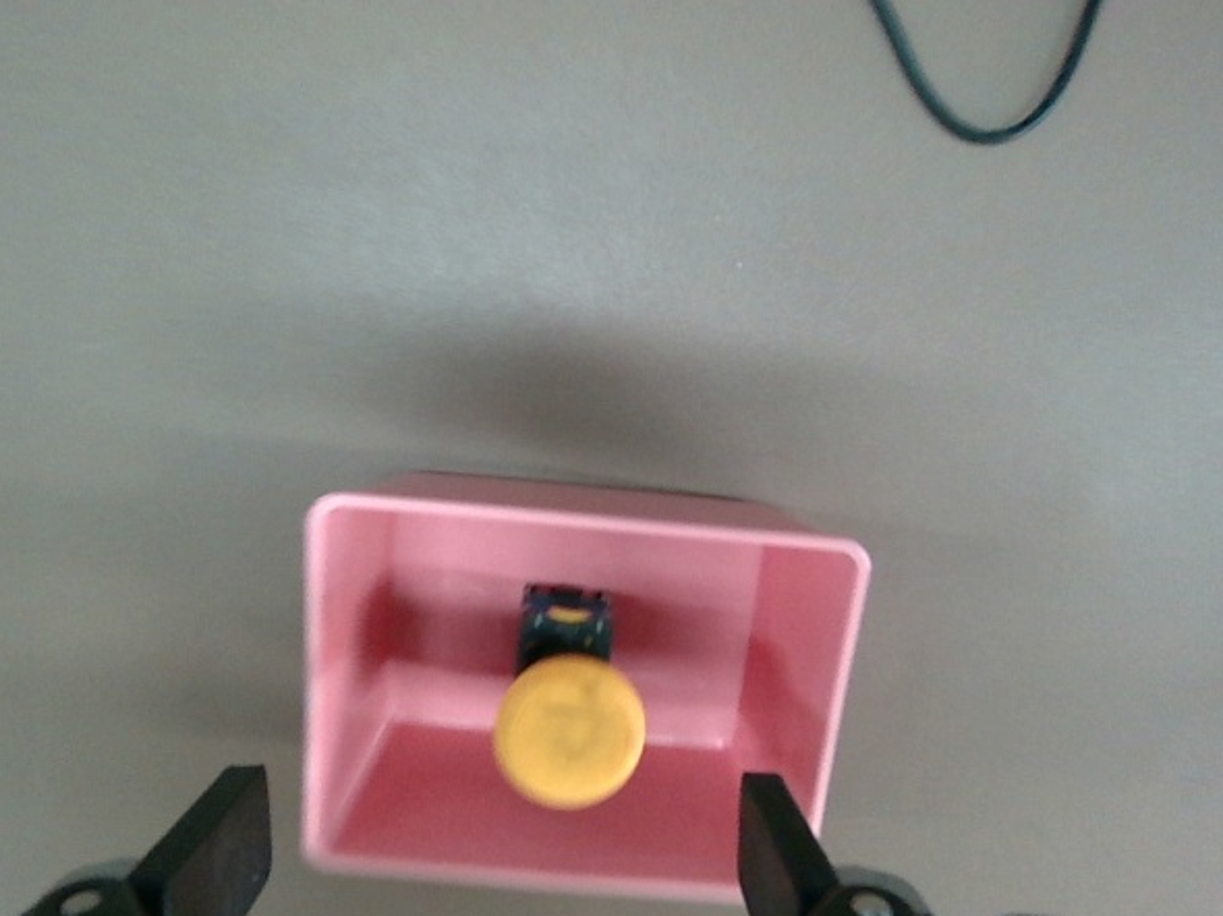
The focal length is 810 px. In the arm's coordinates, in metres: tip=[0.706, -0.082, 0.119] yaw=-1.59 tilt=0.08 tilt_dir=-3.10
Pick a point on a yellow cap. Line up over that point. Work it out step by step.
Yellow cap: at (571, 724)
Going straight down, the gripper lands at: (520, 702)
Offset right in the picture ≈ 0.012 m
Offset up in the picture ≈ -0.006 m
Picture right, in the arm's axes = (cos(yaw), sin(yaw)) = (cos(-1.59), sin(-1.59)) = (-0.019, -1.000)
Picture up, in the arm's axes = (-sin(yaw), cos(yaw)) = (1.000, -0.019)
Move = offset right × picture right + offset up × picture up = 0.012 × (-0.019, -1.000) + (-0.006) × (1.000, -0.019) = (-0.006, -0.012) m
New position = tip + move = (0.706, -0.082) + (-0.006, -0.012) = (0.700, -0.094) m
Distance to move = √((-0.006)² + (-0.012)²) = 0.013 m
Lined up before moving (within 0.02 m)? 0.013 < 0.02, so yes
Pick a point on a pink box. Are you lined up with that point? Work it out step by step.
Pink box: at (736, 606)
Going straight down, the gripper lands at: (520, 702)
Offset right in the picture ≈ 0.072 m
Offset up in the picture ≈ -0.002 m
Picture right, in the arm's axes = (cos(yaw), sin(yaw)) = (cos(-1.59), sin(-1.59)) = (-0.019, -1.000)
Picture up, in the arm's axes = (-sin(yaw), cos(yaw)) = (1.000, -0.019)
Move = offset right × picture right + offset up × picture up = 0.072 × (-0.019, -1.000) + (-0.002) × (1.000, -0.019) = (-0.003, -0.072) m
New position = tip + move = (0.706, -0.082) + (-0.003, -0.072) = (0.703, -0.154) m
Distance to move = √((-0.003)² + (-0.072)²) = 0.072 m
Lined up (within 0.02 m)? 0.072 ≥ 0.02, so no
